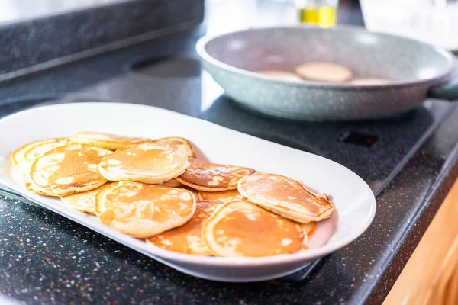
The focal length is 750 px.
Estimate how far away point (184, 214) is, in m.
0.674
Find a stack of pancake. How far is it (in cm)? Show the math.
Position in the image: (174, 194)
Edge pixels: (11, 157), (316, 226)
Span in pixels = √((316 - 11)² + (226 - 157)²) = 313 px
Real span ≈ 29.3 cm
Distance = focal length · real span / span in pixels = 750 · 29.3 / 313 = 70.2 cm
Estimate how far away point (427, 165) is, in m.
0.913
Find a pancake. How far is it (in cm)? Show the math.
Position in the image: (252, 232)
Edge pixels: (204, 227), (306, 237)
Span in pixels = √((306 - 204)² + (237 - 227)²) = 102 px
Real span ≈ 8.9 cm
Distance = focal length · real span / span in pixels = 750 · 8.9 / 102 = 65.4 cm
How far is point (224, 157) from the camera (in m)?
0.824
